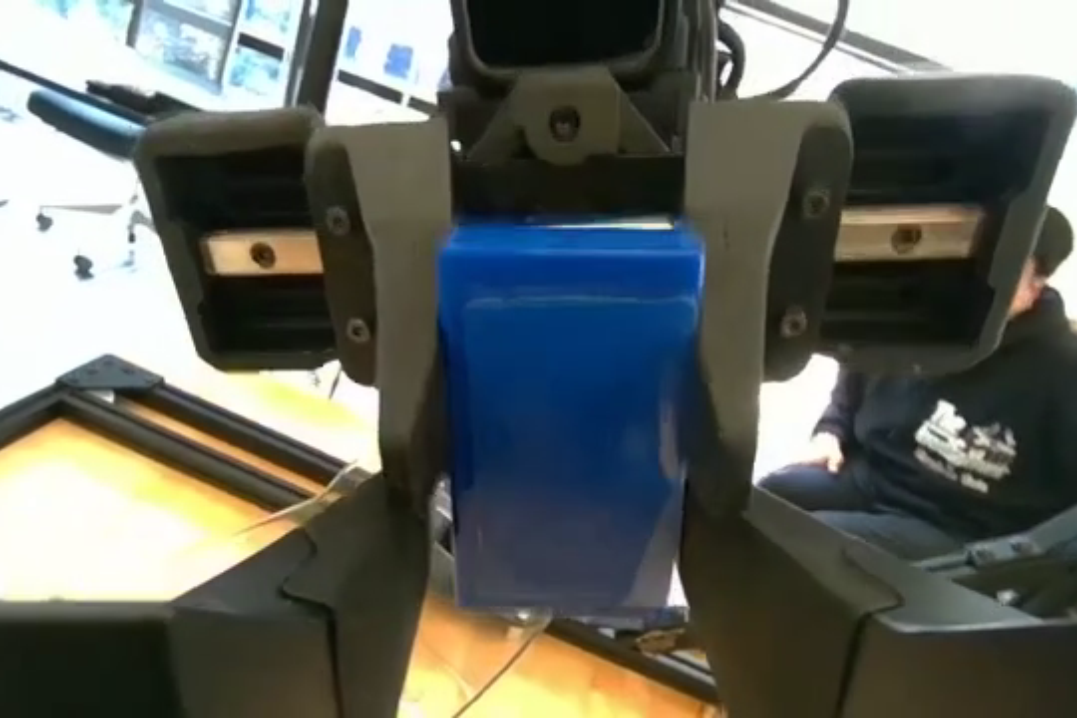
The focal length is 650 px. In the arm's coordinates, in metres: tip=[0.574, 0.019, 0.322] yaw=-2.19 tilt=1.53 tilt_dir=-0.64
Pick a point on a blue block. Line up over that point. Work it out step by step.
Blue block: pixel (569, 300)
Where the gripper would land: below the image
Offset right in the image ≈ -0.012 m
Offset up in the image ≈ -0.013 m (measured in the arm's xy plane; from this camera angle, the point appears above the landing spot)
Image right, in the arm's axes = (cos(yaw), sin(yaw)) = (cos(-2.19), sin(-2.19)) = (-0.580, -0.814)
Image up, in the arm's axes = (-sin(yaw), cos(yaw)) = (0.814, -0.580)
Move = offset right × image right + offset up × image up = -0.012 × (-0.580, -0.814) + (-0.013) × (0.814, -0.580) = (-0.004, 0.017) m
New position = tip + move = (0.574, 0.019) + (-0.004, 0.017) = (0.570, 0.036) m
Length of the move = √((-0.004)² + 0.017²) = 0.017 m
Lined up to begin with (within 0.02 m)? 0.017 < 0.02, so yes
